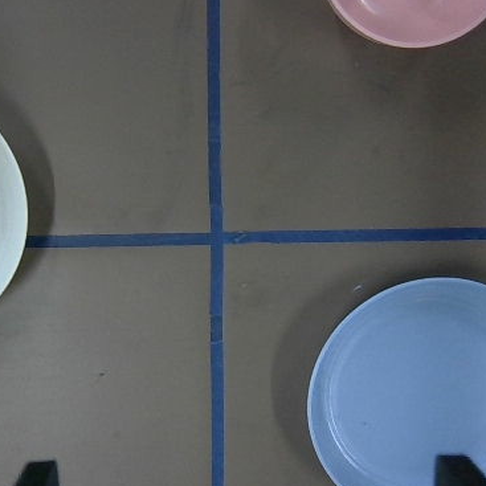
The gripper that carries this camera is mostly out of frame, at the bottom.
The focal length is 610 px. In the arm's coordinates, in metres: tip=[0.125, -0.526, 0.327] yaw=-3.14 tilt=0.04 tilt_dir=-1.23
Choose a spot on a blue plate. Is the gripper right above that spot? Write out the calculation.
Blue plate: at (440, 366)
Going straight down, the gripper lands at: (220, 301)
Error right in the image ≈ 0.177 m
Error up in the image ≈ -0.056 m
Image right, in the arm's axes = (cos(yaw), sin(yaw)) = (cos(-3.14), sin(-3.14)) = (-1.000, -0.002)
Image up, in the arm's axes = (-sin(yaw), cos(yaw)) = (0.002, -1.000)
Move = error right * image right + error up * image up = 0.177 * (-1.000, -0.002) + (-0.056) * (0.002, -1.000) = (-0.177, 0.056) m
New position = tip + move = (0.125, -0.526) + (-0.177, 0.056) = (-0.052, -0.470) m
Length of the move = sqrt((-0.177)^2 + 0.056^2) = 0.186 m
Lined up (within 0.02 m)? 0.186 >= 0.02, so no
